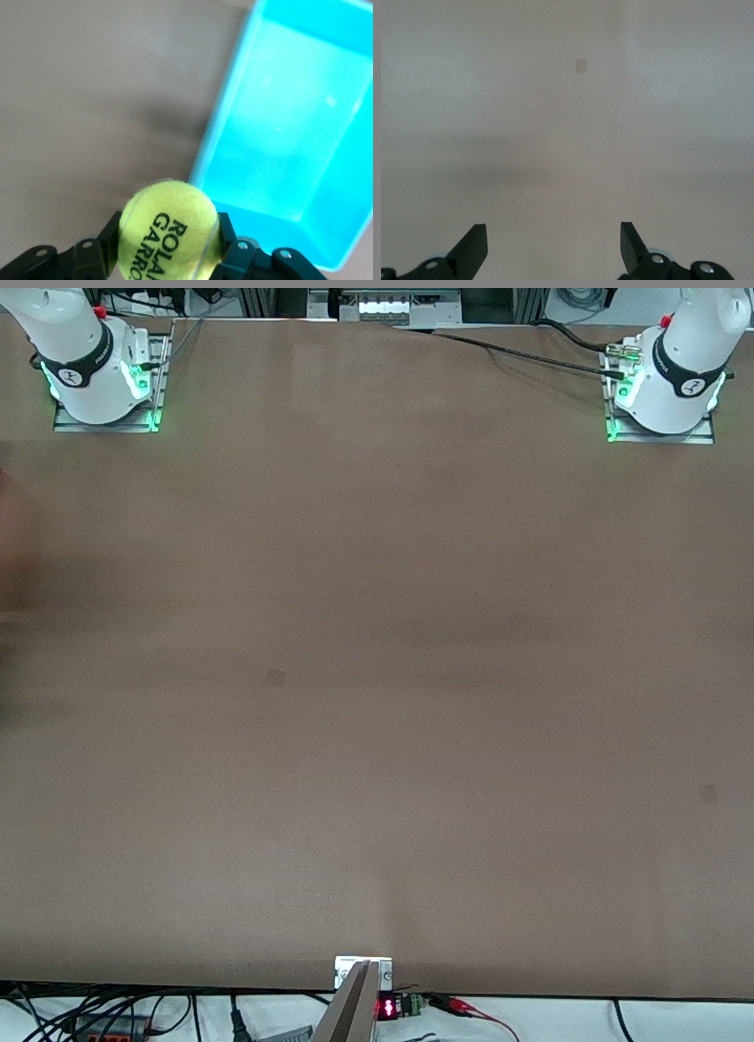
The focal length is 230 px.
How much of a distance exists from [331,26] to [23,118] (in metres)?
0.455

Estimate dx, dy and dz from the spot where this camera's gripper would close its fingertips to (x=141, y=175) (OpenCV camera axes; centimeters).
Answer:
(-6.7, -0.2, 21.3)

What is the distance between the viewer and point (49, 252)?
0.348 ft

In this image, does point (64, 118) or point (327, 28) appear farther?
point (64, 118)

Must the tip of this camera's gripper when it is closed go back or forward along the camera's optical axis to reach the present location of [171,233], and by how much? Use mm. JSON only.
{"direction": "back", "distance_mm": 38}

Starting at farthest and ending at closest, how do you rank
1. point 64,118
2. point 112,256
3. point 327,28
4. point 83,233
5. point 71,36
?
point 83,233 > point 64,118 > point 71,36 > point 327,28 > point 112,256

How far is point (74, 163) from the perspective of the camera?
36.6 centimetres

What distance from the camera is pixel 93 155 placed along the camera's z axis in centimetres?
36.4

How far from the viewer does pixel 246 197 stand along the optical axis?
0.400 m

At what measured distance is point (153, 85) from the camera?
340 mm

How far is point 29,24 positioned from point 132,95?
0.167 meters

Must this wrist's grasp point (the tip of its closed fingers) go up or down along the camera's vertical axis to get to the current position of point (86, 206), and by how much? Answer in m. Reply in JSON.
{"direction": "down", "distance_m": 0.053}

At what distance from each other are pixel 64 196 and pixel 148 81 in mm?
240

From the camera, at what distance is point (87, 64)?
0.327 metres

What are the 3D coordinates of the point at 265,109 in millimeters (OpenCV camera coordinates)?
(123, -50, 358)

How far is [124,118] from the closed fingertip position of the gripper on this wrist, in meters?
0.227

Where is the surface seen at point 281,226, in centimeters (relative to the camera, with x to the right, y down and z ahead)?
(16.3, 15.0, 39.2)

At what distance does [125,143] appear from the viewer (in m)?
0.362

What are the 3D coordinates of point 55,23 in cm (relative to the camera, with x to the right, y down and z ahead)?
(-18.4, -16.3, 31.1)

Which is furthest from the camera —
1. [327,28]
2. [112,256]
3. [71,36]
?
[71,36]

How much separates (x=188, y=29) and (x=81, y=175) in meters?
0.285

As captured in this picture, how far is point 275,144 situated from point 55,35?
1.220ft

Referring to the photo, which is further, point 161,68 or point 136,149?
point 136,149

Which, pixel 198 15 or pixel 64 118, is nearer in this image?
pixel 198 15

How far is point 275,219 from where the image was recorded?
1.333ft

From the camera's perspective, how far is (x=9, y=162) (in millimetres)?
360

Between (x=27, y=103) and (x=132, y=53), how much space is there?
0.178 metres
